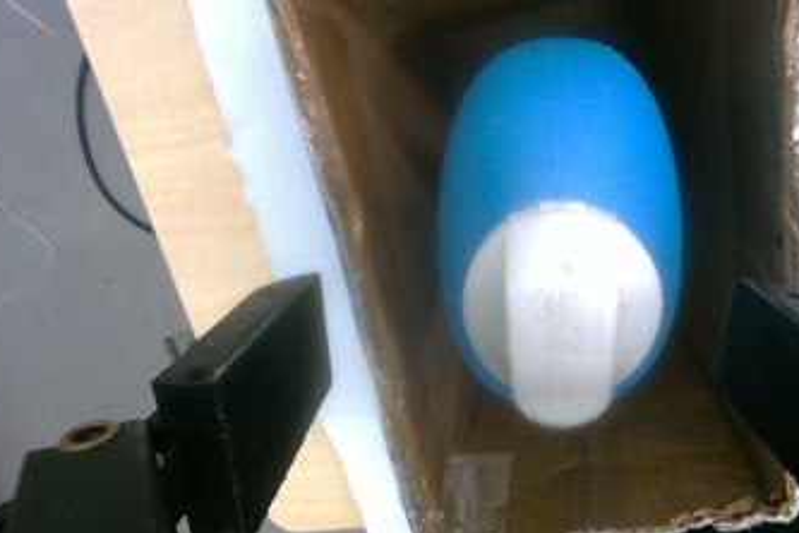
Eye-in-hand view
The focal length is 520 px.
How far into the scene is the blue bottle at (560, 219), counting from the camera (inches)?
3.2 in
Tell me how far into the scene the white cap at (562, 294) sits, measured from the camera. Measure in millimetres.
78 mm
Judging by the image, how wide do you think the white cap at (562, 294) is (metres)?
0.031 m
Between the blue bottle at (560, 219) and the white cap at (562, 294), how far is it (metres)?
0.012 m
